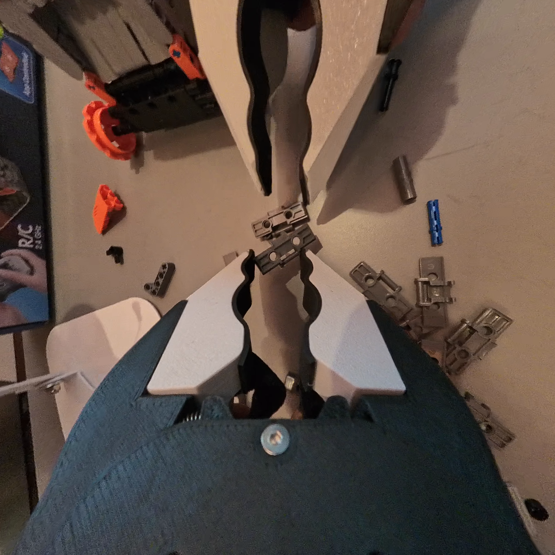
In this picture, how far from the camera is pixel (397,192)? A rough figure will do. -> Pixel (397,192) sits about 5 in away.
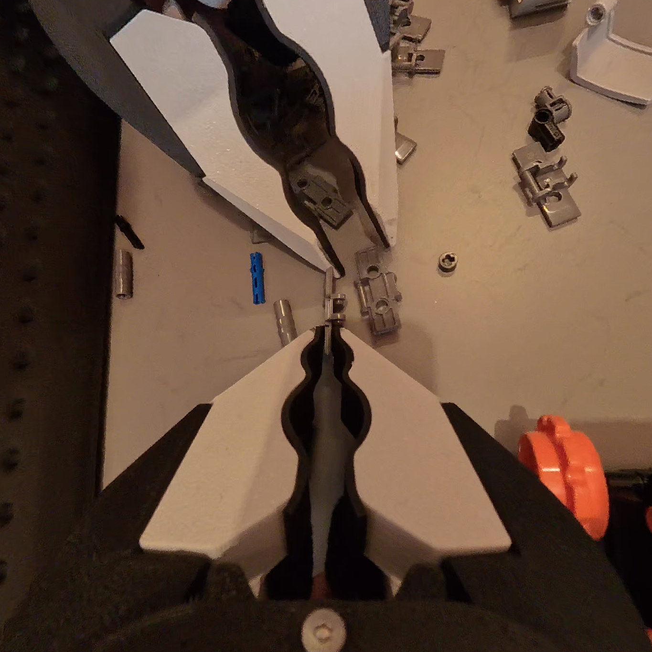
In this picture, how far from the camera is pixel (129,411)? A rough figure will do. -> Pixel (129,411) sits about 7 in away.
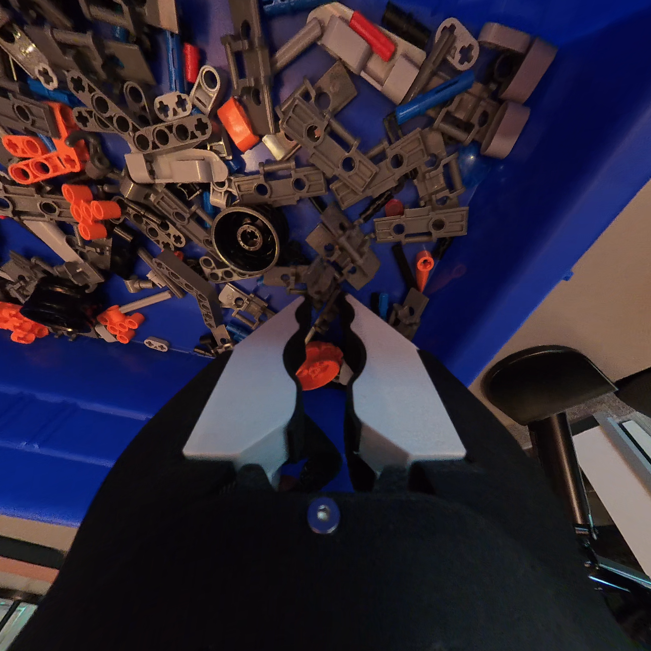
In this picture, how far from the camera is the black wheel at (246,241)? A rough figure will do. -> The black wheel at (246,241) sits about 5 in away.
